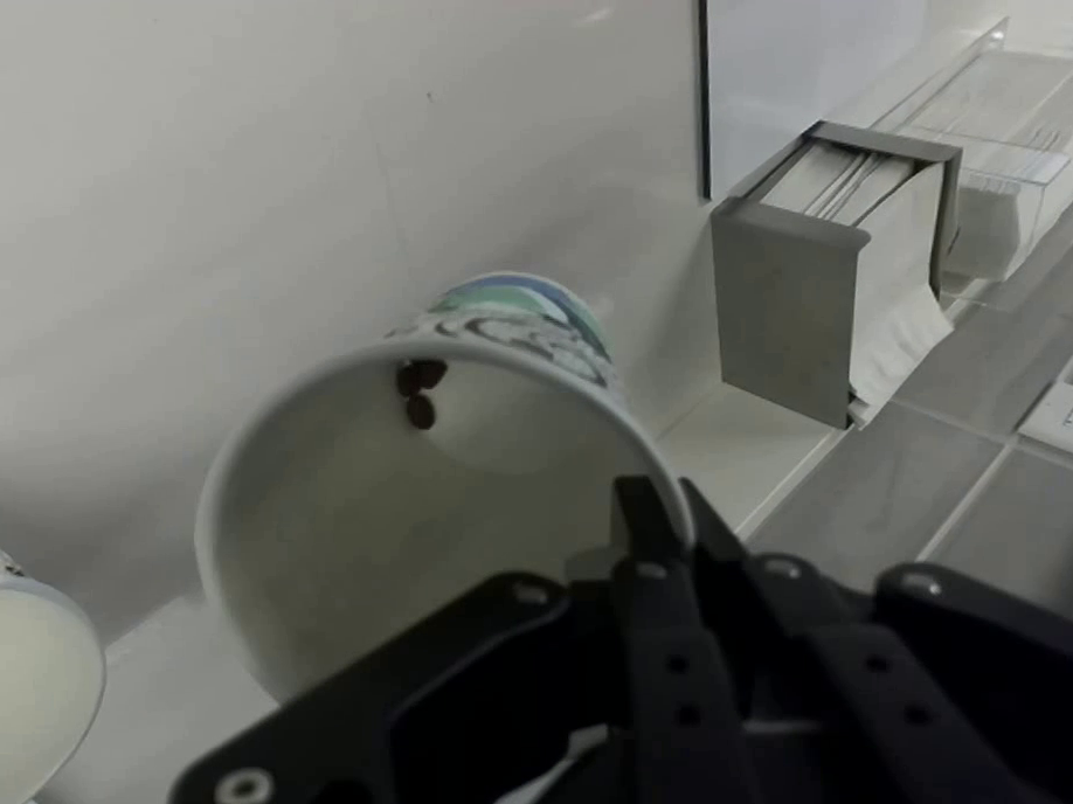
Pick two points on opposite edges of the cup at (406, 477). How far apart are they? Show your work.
True size ≈ 8.3 cm
Opposite edges: (198, 557), (622, 396)
Size in the image = sqrt((622 - 198)^2 + (557 - 396)^2) = 454 px
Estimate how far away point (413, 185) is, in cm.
40.4
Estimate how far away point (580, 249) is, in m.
0.509
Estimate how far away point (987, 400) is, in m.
0.651
